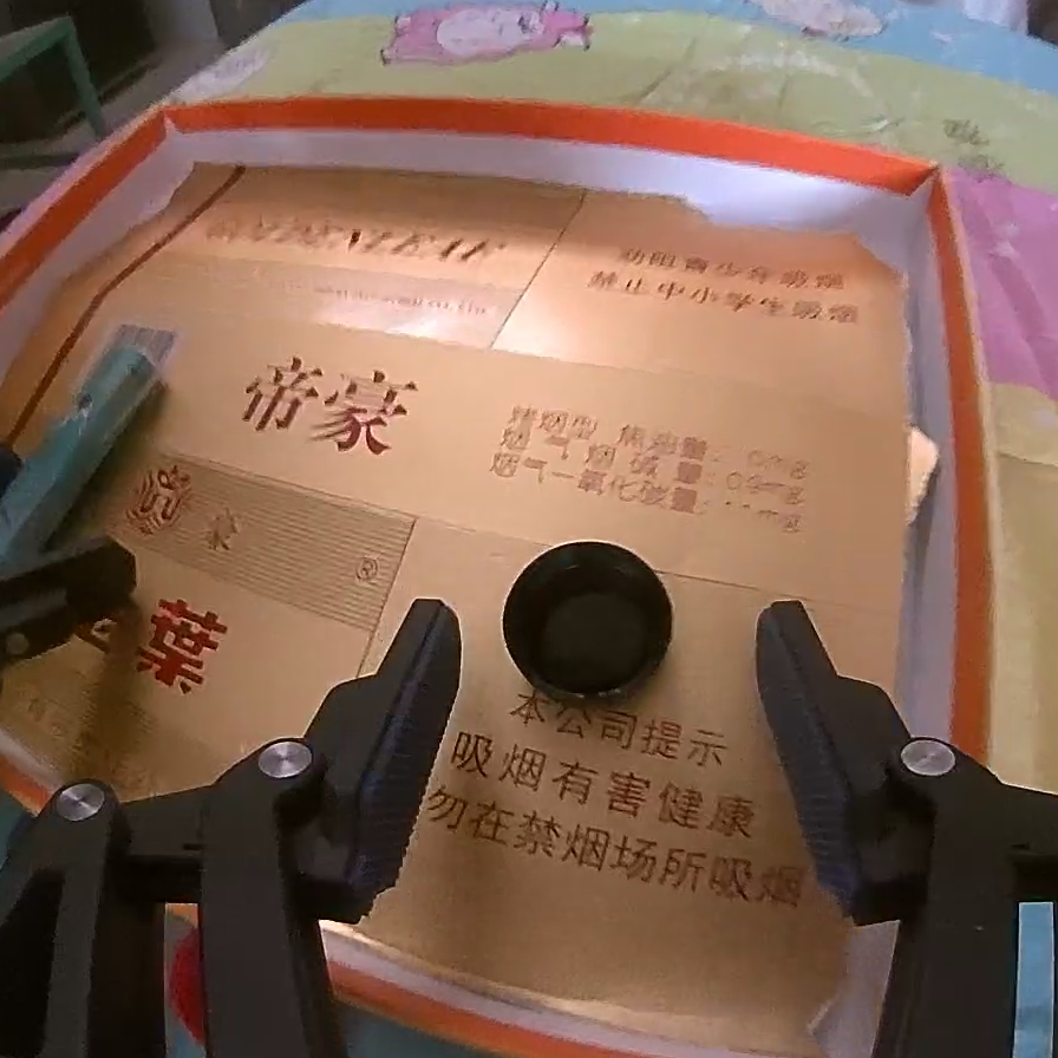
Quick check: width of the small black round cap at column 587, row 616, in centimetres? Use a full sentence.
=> In reality, the small black round cap at column 587, row 616 is 3.1 cm wide.
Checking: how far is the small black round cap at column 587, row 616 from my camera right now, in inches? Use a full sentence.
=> Along the camera's viewing axis, the small black round cap at column 587, row 616 is 5.2 in out.
